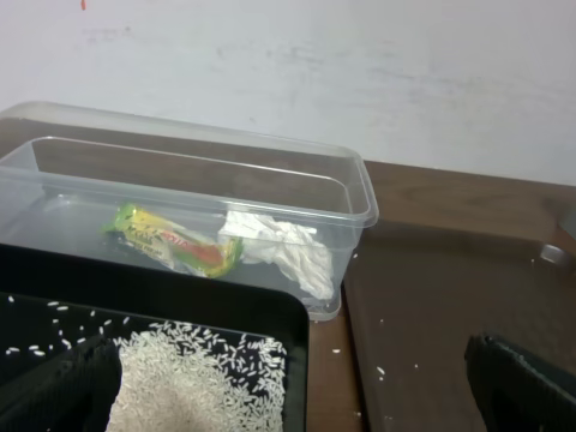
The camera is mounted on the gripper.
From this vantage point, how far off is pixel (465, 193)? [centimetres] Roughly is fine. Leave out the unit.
59
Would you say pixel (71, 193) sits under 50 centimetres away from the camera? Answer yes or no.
yes
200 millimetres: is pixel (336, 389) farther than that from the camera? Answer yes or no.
yes
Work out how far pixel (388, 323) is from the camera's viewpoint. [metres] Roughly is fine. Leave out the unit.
0.34
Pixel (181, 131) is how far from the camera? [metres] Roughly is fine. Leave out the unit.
0.38
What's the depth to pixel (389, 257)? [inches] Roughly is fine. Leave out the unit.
16
